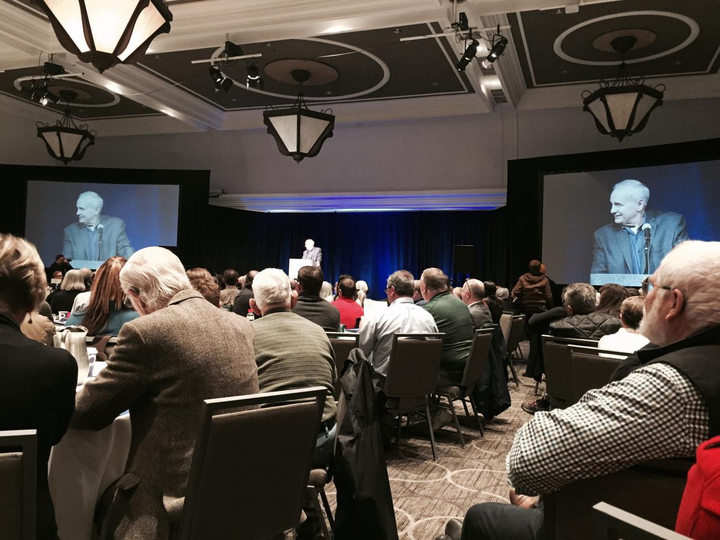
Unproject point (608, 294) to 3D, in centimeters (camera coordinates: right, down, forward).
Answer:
(190, 19, 444)

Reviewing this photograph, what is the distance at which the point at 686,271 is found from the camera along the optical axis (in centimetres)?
147

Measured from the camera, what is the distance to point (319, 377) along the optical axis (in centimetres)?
249

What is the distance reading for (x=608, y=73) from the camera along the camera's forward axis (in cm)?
858

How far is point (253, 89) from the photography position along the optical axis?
9.62 meters

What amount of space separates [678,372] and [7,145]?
42.4ft

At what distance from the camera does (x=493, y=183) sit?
33.6 ft

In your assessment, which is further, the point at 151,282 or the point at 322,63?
the point at 322,63

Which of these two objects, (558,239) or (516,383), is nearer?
(516,383)

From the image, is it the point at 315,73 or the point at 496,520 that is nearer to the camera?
the point at 496,520

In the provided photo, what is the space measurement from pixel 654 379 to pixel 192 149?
11.9 metres

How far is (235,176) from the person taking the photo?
12.0m

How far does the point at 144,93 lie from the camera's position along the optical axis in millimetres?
9055

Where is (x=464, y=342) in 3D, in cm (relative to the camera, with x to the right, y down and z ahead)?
(82, 57, 456)

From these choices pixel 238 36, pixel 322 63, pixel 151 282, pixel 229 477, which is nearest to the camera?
pixel 229 477

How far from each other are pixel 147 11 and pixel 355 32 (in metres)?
4.31

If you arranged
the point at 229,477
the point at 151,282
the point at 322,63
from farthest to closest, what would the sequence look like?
1. the point at 322,63
2. the point at 151,282
3. the point at 229,477

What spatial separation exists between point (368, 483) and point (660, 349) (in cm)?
120

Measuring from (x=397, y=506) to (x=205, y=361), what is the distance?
186 cm

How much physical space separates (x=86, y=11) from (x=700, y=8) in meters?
6.46

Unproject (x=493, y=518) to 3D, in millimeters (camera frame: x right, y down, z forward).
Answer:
(398, 740, 1734)

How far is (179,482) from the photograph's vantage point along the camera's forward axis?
5.63 feet

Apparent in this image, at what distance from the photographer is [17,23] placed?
22.9ft
